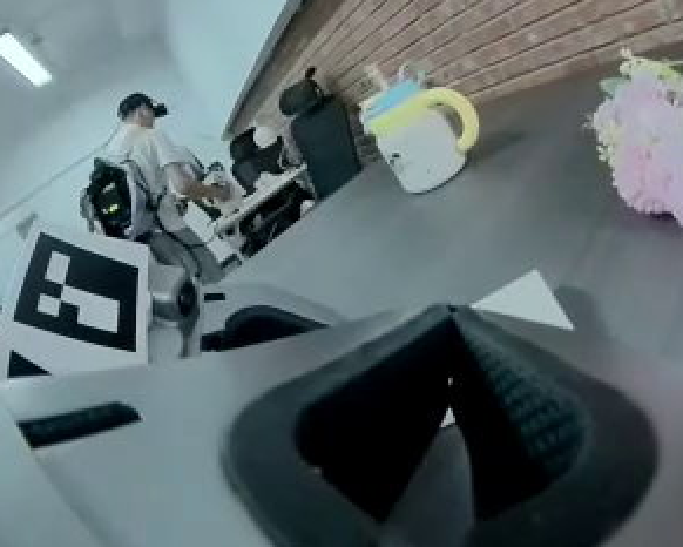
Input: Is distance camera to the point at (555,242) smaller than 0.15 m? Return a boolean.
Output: False
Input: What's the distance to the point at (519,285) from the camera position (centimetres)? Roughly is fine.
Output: 21 cm.
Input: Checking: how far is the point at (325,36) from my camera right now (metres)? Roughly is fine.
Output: 1.34 m.
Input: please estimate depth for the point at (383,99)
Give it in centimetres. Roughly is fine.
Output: 47 cm.
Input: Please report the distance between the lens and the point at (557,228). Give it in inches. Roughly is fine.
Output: 10 in.
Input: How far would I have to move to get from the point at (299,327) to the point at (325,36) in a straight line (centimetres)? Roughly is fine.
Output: 151 cm.
